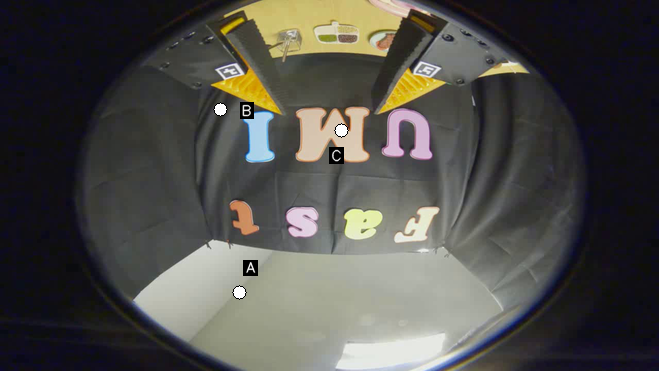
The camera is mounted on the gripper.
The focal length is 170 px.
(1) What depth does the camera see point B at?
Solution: 22.8 inches
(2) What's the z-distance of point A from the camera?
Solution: 42.3 inches
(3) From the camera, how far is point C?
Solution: 26.5 inches
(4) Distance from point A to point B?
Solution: 65.2 inches
